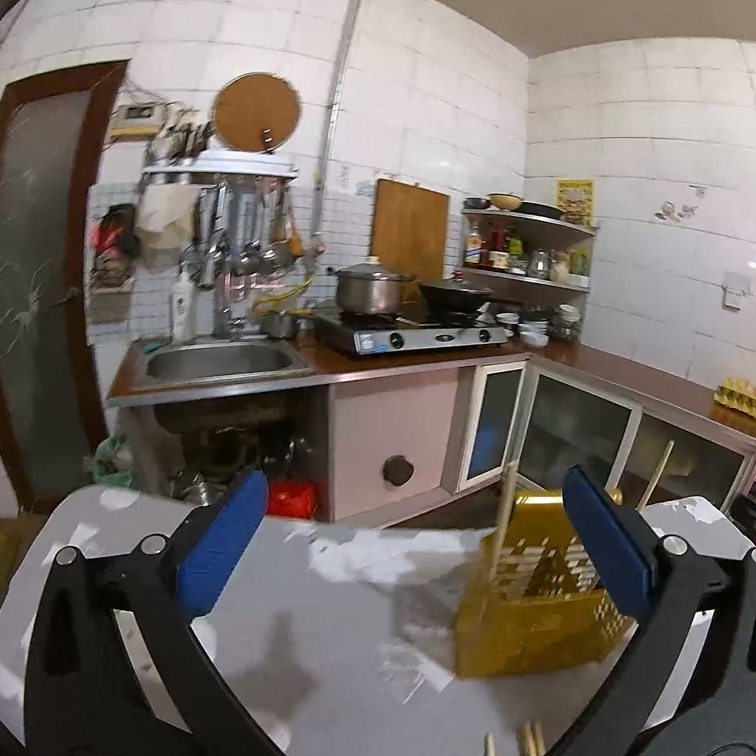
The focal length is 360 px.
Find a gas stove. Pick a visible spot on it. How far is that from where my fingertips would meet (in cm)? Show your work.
Where the fingertips would meet: pixel (412, 463), depth ~ 13.1 cm
Gas stove: pixel (414, 330), depth ~ 121.9 cm
Forward = object depth - fingertip depth = 121.9 - 13.1 = 108.8 cm
Right of the fingertips ~ 0.5 cm
Down from the fingertips ~ -16.4 cm
Distance = sqrt(forward**2 + right**2 + down**2) = sqrt(108.8**2 + 0.5**2 + (-16.4)**2) = 110.0 cm
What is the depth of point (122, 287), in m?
0.89
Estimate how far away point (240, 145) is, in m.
1.08
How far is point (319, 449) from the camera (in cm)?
112.1
